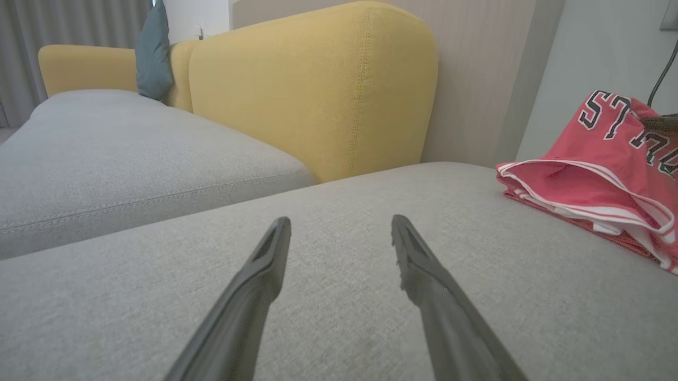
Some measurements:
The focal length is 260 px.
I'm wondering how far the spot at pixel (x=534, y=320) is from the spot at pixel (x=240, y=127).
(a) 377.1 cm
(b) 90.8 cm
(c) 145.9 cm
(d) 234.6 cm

(b)

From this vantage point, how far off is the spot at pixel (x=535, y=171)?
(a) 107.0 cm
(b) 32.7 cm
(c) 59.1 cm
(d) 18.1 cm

(b)

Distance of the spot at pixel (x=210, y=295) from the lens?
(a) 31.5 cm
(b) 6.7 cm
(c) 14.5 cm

(c)

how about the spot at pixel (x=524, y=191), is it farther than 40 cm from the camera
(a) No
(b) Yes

(a)

